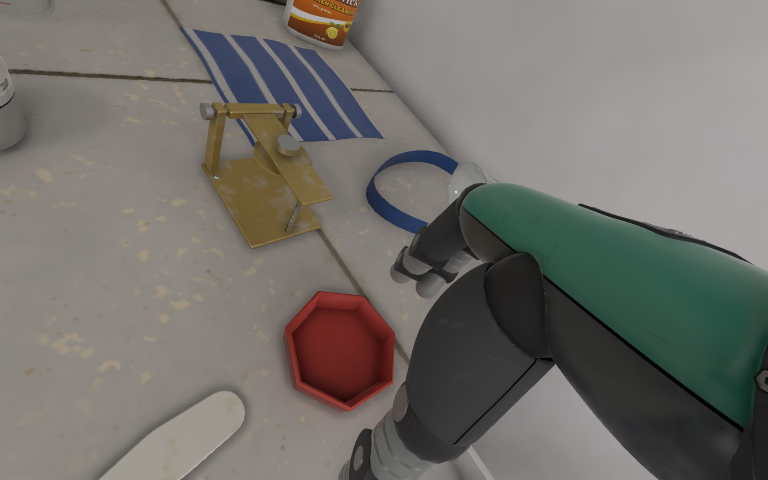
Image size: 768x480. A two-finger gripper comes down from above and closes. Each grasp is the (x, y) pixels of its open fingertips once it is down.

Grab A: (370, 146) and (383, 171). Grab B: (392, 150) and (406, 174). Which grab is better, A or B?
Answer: B

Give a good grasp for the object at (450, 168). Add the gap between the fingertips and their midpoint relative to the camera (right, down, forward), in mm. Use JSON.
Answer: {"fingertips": [[403, 150], [415, 174]], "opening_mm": 48, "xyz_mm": [35, -111, 471]}

